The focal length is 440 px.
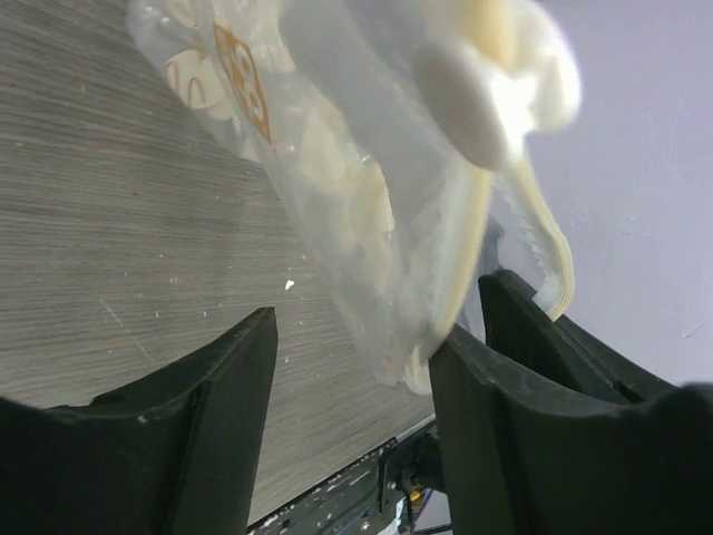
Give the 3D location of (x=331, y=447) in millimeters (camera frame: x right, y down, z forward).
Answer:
(-25, 175, 428)

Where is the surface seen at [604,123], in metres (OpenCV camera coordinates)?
(0.419, -0.248, 0.732)

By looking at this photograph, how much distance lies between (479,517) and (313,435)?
0.336 metres

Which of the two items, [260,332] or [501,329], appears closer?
[260,332]

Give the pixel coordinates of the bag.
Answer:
(334, 178)

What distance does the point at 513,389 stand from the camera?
8.1cm

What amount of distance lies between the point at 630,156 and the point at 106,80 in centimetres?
76.2

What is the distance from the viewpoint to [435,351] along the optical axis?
0.132 metres

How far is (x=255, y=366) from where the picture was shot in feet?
0.389

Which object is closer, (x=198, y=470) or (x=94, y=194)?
(x=198, y=470)

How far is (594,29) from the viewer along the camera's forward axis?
74.1 centimetres

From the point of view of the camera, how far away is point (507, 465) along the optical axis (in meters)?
0.071

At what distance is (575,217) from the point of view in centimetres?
75.6

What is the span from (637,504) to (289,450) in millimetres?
367

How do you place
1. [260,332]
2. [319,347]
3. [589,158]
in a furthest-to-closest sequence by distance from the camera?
[589,158] > [319,347] > [260,332]

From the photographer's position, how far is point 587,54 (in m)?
0.747

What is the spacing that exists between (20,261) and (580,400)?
23.6 cm

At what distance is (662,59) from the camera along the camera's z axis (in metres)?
0.688
